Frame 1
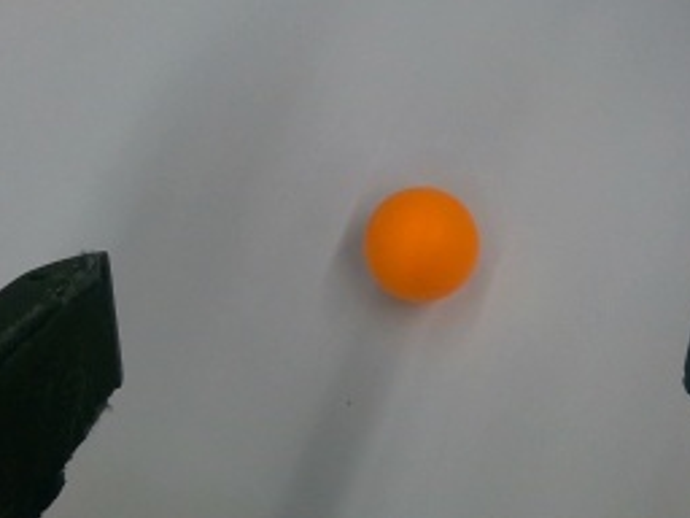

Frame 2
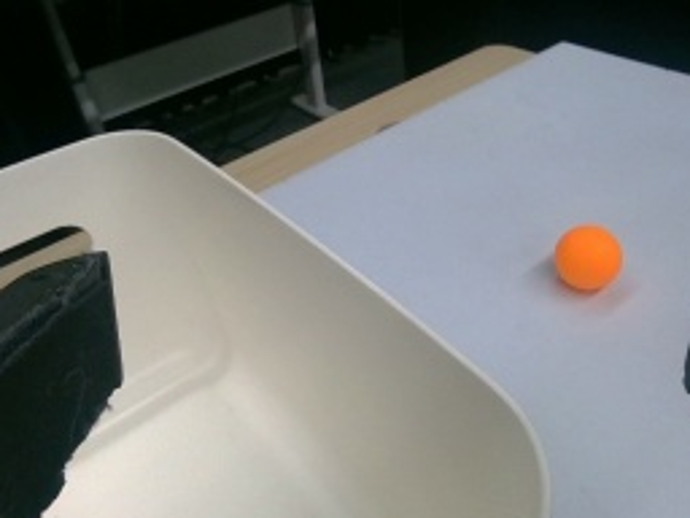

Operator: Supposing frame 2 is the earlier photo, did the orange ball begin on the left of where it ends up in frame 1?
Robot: No.
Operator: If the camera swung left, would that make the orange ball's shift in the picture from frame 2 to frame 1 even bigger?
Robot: No.
